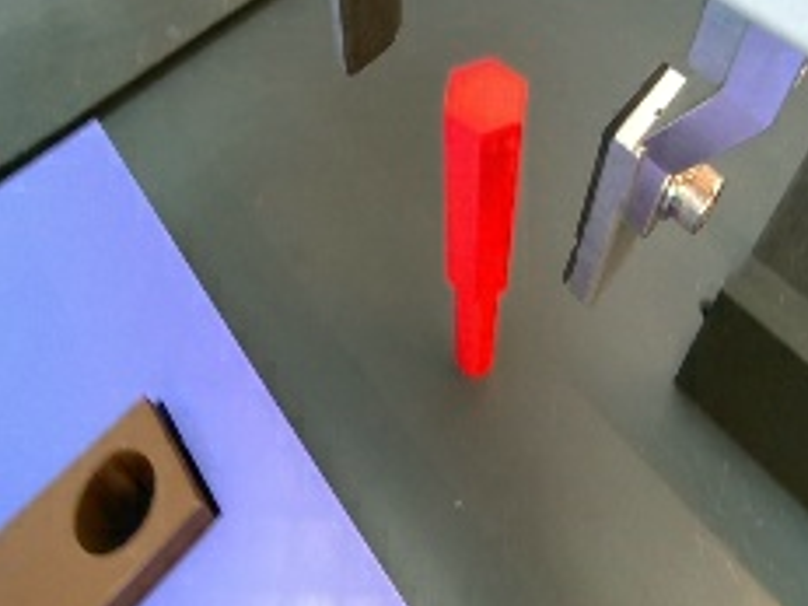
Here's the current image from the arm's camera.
the red peg grip opening:
0.7 in.
the red peg real-world length:
3.8 in.
measured depth of the red peg:
5.4 in.
